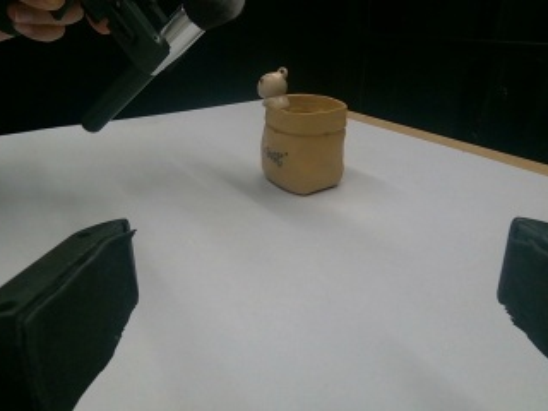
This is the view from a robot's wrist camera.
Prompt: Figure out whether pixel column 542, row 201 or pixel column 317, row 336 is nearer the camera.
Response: pixel column 317, row 336

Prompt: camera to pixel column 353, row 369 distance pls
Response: about 17.6cm

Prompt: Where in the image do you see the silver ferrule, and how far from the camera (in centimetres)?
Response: column 182, row 38, 25.2cm

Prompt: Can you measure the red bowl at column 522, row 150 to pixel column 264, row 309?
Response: can't see any red bowl

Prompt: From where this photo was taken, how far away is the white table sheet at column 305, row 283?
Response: about 23.2cm

